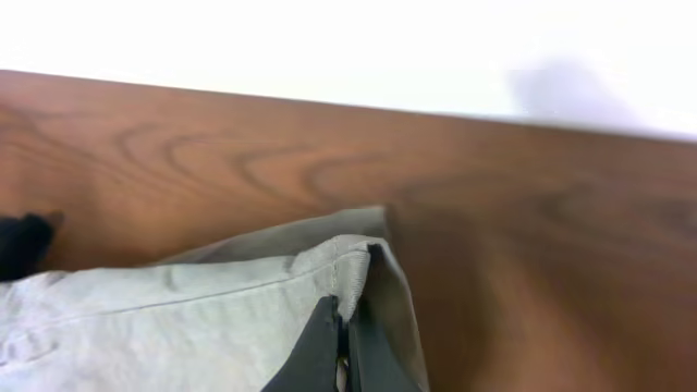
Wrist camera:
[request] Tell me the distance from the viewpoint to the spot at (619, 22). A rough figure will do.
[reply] I'd estimate 0.24 m.
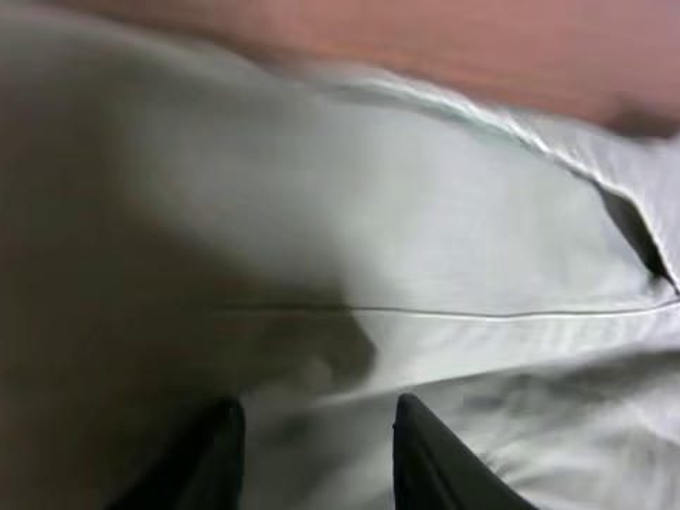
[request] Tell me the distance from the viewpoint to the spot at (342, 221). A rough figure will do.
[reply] I'd estimate 0.14 m.
